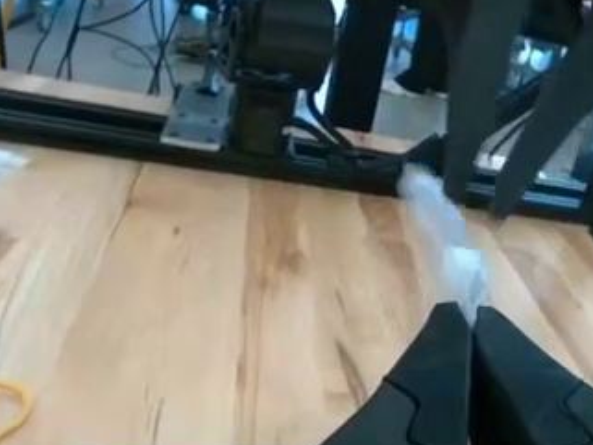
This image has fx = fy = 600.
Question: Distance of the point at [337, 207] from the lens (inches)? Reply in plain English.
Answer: 21.3 inches.

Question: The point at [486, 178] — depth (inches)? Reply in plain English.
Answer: Roughly 24.6 inches from the viewpoint.

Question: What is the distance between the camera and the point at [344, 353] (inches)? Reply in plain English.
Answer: It's 14.1 inches away.

